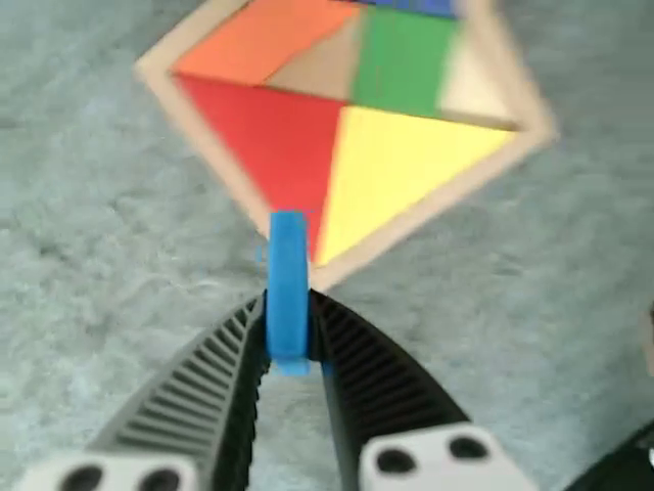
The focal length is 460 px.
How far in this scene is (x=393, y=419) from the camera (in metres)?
0.084

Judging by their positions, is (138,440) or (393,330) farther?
(393,330)

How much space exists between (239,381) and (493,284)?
154mm

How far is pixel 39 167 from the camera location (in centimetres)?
20.7

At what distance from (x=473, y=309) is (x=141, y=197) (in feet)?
0.531

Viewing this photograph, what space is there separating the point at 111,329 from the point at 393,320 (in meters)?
0.138

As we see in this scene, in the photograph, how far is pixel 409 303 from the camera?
0.717 feet

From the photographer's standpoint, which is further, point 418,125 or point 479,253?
point 479,253

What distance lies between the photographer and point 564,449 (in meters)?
0.238

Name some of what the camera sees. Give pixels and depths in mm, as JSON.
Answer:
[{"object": "tray", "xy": [439, 197], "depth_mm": 196}]

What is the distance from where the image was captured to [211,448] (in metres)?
0.078

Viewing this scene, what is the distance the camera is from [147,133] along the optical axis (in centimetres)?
20.1

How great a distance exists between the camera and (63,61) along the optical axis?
0.194 m

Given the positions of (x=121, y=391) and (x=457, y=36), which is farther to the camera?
(x=121, y=391)

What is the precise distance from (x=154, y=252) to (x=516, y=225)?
165 mm

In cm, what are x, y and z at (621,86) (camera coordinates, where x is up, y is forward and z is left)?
(6.5, 18.8, -12.1)

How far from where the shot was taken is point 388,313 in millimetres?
220

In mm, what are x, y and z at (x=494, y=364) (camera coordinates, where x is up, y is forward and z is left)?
(-58, 226, -83)
